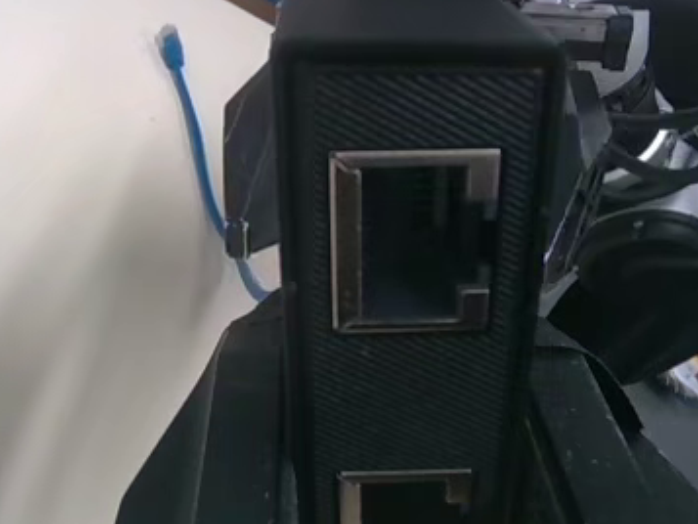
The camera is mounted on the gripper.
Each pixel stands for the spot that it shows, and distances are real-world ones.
The spot at (540, 71) from the spot at (67, 120), distance?
Answer:
35.2 centimeters
whats closer to the camera the spot at (67, 120) or the spot at (315, 446)
Answer:
the spot at (315, 446)
Distance of the spot at (311, 378) from the lens?
Answer:
6.8 centimeters
Is the separation between the spot at (601, 476) and the camera under 11 centimeters?
Answer:
yes
How far off is the spot at (540, 71) from whoever took this picture?
Answer:
6.2 centimeters
How far back from the lens is the spot at (147, 36)?
Answer:
48.7 centimeters
Give the 3D distance separating the spot at (311, 378) and the spot at (147, 36).
Answer:
46.4 centimeters
Let me know the depth of the spot at (81, 362).
Answer:
27.1 centimeters
